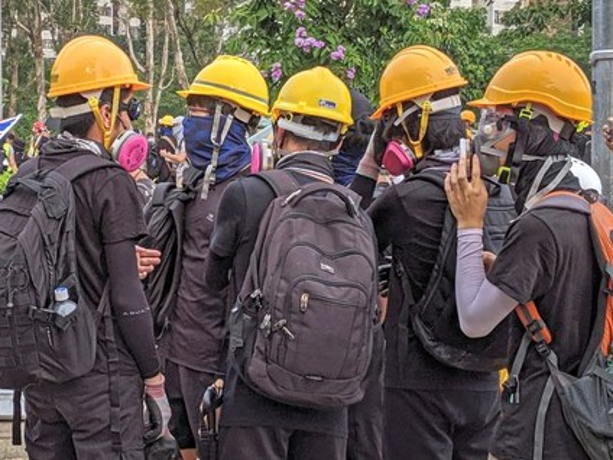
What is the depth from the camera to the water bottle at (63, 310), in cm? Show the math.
Edge pixels: (66, 286), (63, 329)
Physical size across the line of sight ~ 14.4 cm
Apparent size = sqrt((66 - 63)**2 + (329 - 286)**2) = 43 px
Focal length ~ 1320 px
Distance from the camera = focal length * physical size / apparent size = 1320 * 14.4 / 43 = 442.0 cm
